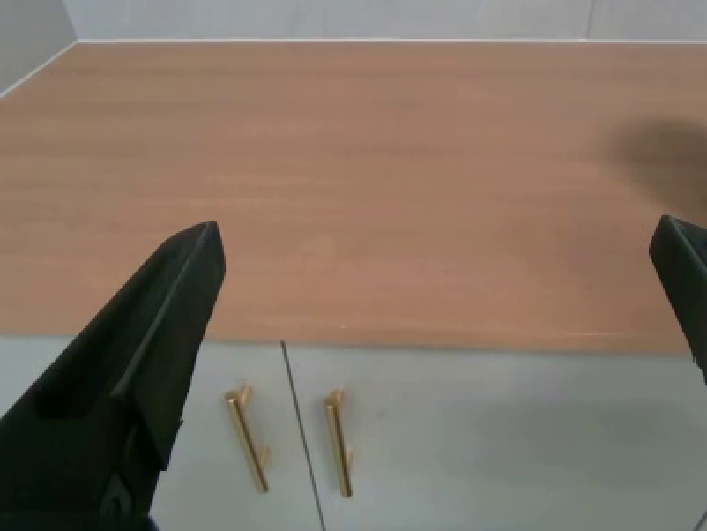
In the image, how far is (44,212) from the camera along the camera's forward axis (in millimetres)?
571

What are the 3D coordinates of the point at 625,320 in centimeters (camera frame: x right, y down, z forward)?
(20.5, 4.2, 41.6)

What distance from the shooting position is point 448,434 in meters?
0.524

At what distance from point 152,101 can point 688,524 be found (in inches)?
32.78

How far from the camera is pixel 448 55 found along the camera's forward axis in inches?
33.47

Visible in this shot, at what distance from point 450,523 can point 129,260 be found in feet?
1.519

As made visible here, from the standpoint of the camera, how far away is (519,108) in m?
0.705

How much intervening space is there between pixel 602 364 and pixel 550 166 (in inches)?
9.66

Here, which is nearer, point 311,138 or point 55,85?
point 311,138

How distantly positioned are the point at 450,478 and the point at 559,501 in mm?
130

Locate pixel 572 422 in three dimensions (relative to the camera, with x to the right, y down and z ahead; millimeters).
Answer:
(194, 140, 494)

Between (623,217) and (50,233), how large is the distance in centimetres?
53.0

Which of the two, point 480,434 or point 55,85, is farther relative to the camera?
point 55,85

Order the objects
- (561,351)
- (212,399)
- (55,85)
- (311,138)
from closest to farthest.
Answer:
(561,351) → (212,399) → (311,138) → (55,85)

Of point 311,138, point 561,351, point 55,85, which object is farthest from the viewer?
point 55,85

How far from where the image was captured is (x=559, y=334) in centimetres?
41.1

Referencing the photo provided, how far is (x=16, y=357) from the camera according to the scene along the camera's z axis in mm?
488

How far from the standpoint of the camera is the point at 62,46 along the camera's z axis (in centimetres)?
91.9

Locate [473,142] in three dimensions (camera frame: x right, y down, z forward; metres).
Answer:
(0.136, -0.139, 0.639)

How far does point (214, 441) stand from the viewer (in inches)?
22.44

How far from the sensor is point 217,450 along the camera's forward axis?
585 millimetres

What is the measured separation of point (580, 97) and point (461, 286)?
1.374 ft

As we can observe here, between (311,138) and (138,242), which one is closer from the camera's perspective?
(138,242)
